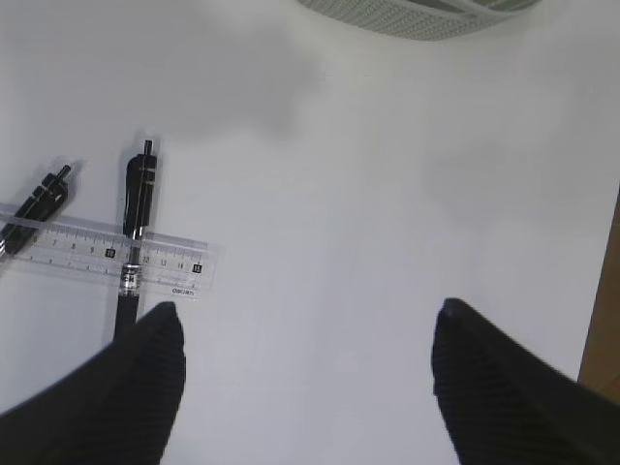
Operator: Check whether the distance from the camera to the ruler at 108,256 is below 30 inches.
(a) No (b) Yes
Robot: b
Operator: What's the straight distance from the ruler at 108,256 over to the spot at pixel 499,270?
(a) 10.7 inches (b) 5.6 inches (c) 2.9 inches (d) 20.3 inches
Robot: a
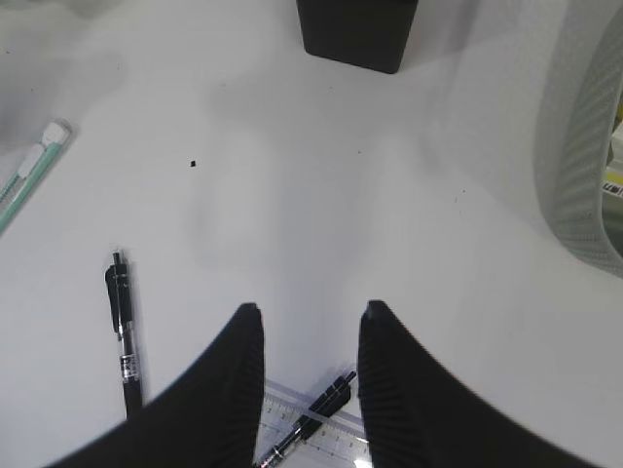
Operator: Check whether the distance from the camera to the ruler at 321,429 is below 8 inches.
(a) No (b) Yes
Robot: a
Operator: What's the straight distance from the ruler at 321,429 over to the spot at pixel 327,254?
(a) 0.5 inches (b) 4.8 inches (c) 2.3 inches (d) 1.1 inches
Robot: b
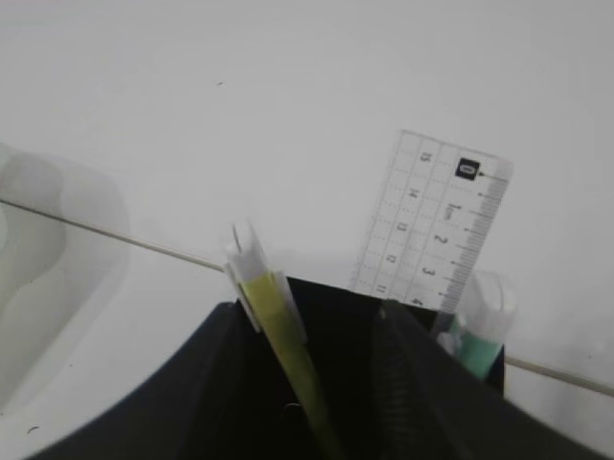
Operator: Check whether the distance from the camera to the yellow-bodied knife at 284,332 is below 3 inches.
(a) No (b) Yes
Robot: a
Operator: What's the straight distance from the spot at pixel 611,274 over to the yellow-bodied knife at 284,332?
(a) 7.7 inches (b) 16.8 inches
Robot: a
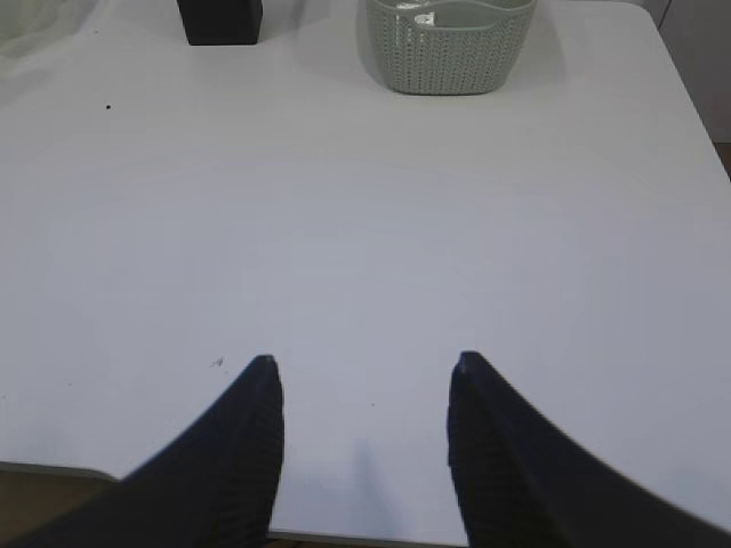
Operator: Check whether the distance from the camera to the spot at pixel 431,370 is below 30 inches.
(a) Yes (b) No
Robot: a
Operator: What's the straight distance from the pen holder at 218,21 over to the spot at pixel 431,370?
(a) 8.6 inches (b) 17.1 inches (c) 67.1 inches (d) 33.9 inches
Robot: b
